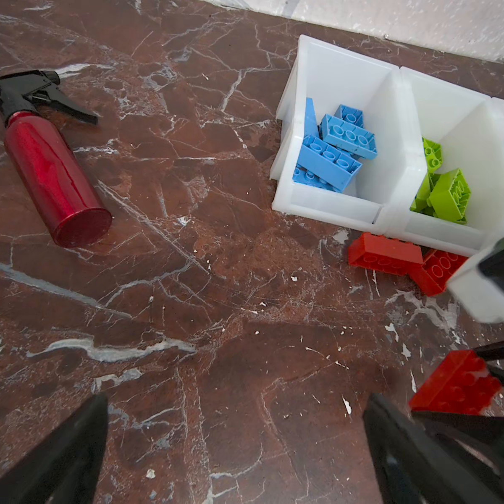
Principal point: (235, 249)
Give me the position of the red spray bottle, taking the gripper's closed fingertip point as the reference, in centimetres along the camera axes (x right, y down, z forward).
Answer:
(-12.2, -7.6, 12.4)
